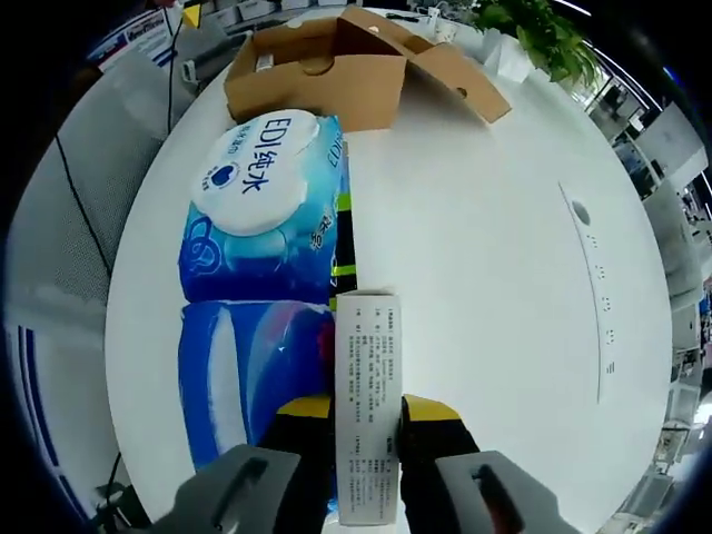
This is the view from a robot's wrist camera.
[request] what's the real distance the surface at (504,110) to the surface at (422,96)
A) 5.5 centimetres B) 11.3 centimetres
[reply] B) 11.3 centimetres
[request] Along the viewing direction, how far away is the surface at (193,255)?
A) 35.0 centimetres B) 10.1 centimetres C) 18.8 centimetres
[reply] B) 10.1 centimetres
[request] Which is at a greater distance from the camera, the surface at (218,226) or the surface at (320,207)?
A) the surface at (320,207) B) the surface at (218,226)
[reply] A) the surface at (320,207)
[request] Estimate the true distance between the surface at (218,226) and the surface at (263,340).
A) 6.1 centimetres B) 2.2 centimetres C) 3.7 centimetres
[reply] A) 6.1 centimetres
[request] Need depth of the surface at (511,183) from the camera.
A) 4.3 centimetres B) 20.4 centimetres C) 9.4 centimetres
[reply] B) 20.4 centimetres
[request] what is distance between the surface at (320,207) and the surface at (193,255)
A) 12.3 centimetres B) 7.7 centimetres C) 4.8 centimetres D) 3.0 centimetres
[reply] B) 7.7 centimetres
[request] What's farther from the viewpoint: the surface at (263,340) or the surface at (504,110)?
A) the surface at (504,110) B) the surface at (263,340)
[reply] A) the surface at (504,110)
